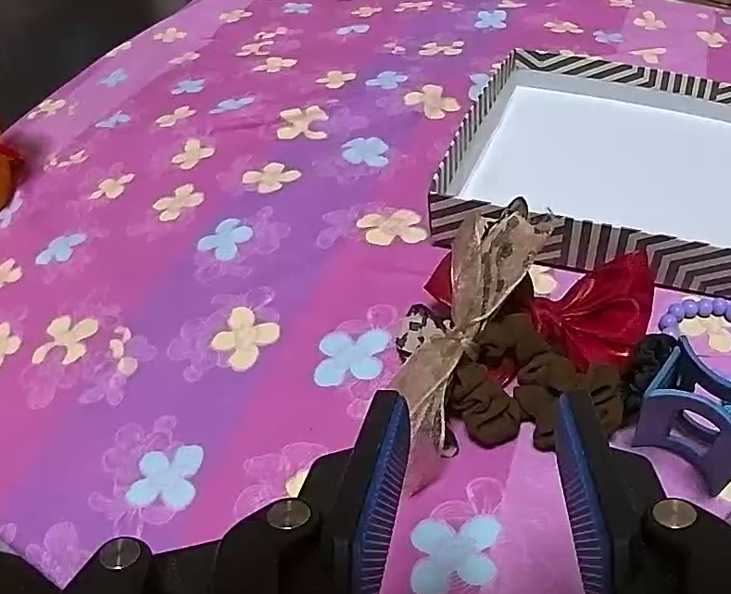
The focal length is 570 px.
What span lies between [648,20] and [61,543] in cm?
74.7

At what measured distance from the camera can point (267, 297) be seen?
326 millimetres

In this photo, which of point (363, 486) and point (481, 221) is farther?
point (481, 221)

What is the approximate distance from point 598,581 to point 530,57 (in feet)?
1.50

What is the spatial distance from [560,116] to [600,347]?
25.1cm

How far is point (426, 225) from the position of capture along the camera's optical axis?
0.35 meters

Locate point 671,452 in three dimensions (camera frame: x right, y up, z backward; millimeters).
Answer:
(132, -72, -220)

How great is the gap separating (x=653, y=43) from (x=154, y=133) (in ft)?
1.73

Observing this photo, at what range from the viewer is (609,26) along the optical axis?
0.57 meters

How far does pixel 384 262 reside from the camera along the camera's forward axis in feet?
1.10

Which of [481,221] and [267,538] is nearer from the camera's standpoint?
[267,538]

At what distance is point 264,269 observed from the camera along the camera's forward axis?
0.34m

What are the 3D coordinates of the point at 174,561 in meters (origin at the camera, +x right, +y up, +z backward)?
(-0.031, -0.041, -0.079)

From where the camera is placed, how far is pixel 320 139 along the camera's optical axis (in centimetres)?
44.3

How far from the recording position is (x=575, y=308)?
256 millimetres

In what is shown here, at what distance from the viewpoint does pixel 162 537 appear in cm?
23.2

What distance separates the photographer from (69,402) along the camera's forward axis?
0.956ft

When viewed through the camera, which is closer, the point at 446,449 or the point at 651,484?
the point at 651,484

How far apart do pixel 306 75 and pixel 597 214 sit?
0.34 meters

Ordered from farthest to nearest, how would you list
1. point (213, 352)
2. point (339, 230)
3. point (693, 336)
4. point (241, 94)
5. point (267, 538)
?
point (241, 94) → point (339, 230) → point (213, 352) → point (693, 336) → point (267, 538)

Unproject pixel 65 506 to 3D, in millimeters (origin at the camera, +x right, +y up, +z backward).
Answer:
(-156, -105, -246)

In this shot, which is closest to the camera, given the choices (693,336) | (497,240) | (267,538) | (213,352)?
(267,538)

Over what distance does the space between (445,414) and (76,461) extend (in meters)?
0.19
